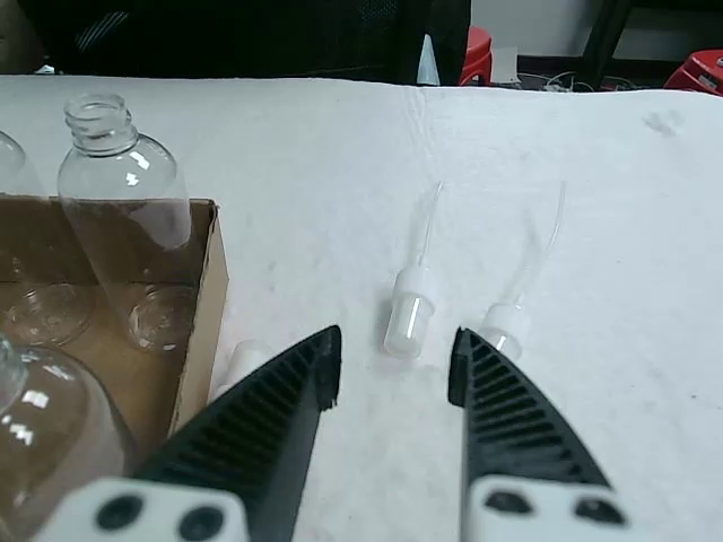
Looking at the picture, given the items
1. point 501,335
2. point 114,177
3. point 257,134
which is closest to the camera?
point 114,177

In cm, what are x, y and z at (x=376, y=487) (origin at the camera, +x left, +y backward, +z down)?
(-0.9, -21.0, 9.2)

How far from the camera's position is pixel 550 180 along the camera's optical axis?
364 millimetres

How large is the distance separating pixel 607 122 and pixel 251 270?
0.320 metres

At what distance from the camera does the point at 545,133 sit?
408mm

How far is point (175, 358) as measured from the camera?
0.250 meters

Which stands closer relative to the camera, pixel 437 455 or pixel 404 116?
pixel 437 455

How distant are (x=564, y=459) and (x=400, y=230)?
23.8 cm

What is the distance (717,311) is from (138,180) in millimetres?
295

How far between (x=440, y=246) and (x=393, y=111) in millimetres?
163

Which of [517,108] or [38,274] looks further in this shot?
[517,108]

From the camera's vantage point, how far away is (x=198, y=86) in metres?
0.443

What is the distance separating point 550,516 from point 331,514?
0.486 feet

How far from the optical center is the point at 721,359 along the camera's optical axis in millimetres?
257

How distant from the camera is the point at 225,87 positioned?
443 mm

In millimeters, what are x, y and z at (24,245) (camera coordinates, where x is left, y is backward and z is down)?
(156, -243, -8)

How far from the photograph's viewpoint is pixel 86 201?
0.177m

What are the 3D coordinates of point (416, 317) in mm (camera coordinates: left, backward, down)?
(-31, -257, 28)

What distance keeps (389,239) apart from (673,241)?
0.585 feet

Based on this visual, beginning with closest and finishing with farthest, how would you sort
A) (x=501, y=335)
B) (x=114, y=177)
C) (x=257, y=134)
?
(x=114, y=177)
(x=501, y=335)
(x=257, y=134)

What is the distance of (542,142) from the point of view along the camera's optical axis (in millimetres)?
398

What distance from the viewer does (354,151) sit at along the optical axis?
0.379 m

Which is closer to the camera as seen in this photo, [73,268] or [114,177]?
[114,177]
